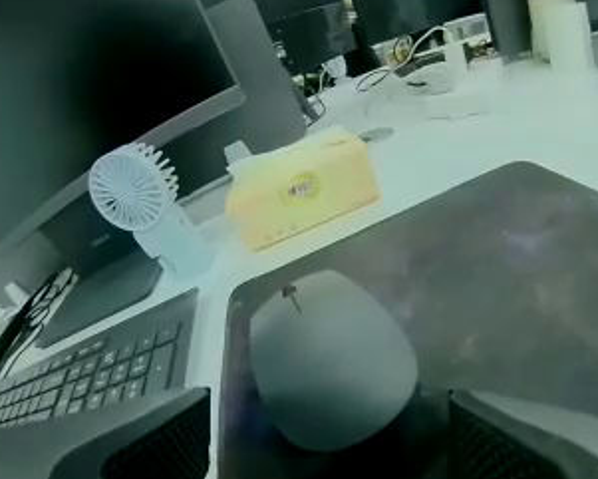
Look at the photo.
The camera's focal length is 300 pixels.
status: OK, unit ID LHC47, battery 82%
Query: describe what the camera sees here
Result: A desk with a mouse on a dark mouse pad between the gripper fingers, plus a keyboard, a small white fan, a yellow tissue box and monitors behind.
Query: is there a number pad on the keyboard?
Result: Yes, the keyboard has a number pad.
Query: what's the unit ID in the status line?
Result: Unit ID is LHC47
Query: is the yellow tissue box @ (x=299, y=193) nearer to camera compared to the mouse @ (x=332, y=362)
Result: no
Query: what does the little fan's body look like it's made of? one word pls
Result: Plastic
